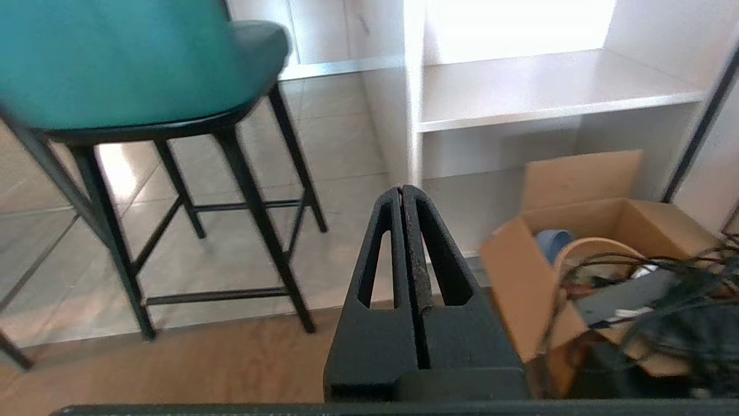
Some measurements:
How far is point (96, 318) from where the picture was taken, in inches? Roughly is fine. 36 inches
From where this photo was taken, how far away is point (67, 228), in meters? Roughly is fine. 1.18 meters
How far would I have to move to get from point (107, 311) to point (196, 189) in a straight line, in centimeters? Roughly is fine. 54 centimeters
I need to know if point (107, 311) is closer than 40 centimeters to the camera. no
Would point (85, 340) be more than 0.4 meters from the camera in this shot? yes
